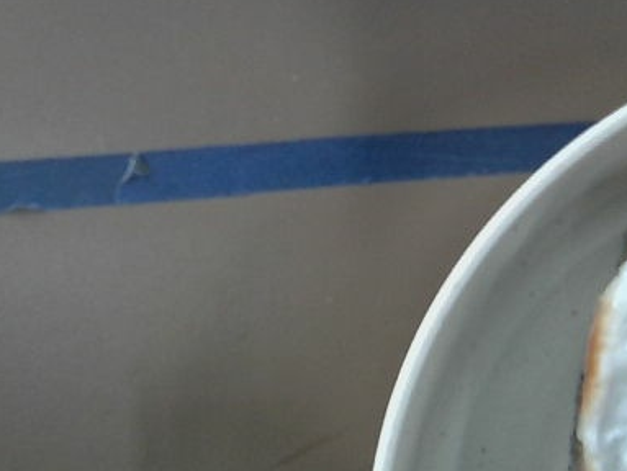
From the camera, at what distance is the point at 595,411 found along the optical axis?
15.0cm

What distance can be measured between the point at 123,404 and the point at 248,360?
2.7cm

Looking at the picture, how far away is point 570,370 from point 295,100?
0.082 m

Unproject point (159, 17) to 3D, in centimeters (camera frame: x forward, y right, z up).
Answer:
(14.9, -3.0, 4.2)

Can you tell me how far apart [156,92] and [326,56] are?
3.5 centimetres

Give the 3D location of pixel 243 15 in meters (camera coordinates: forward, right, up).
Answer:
(0.151, -0.014, 0.043)

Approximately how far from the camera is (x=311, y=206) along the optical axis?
15.8 centimetres

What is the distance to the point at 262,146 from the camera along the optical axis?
6.09 inches

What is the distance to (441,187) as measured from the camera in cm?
16.2

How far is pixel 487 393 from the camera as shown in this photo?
0.164 meters

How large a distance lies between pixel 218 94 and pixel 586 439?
0.335 feet

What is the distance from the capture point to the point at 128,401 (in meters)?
0.156

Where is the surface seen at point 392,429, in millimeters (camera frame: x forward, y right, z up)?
(153, 16, -40)

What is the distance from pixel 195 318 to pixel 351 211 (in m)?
0.039

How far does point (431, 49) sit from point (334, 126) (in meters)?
0.026

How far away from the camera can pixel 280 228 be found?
157 mm

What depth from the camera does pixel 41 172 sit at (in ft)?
0.486

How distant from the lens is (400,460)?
0.507 feet
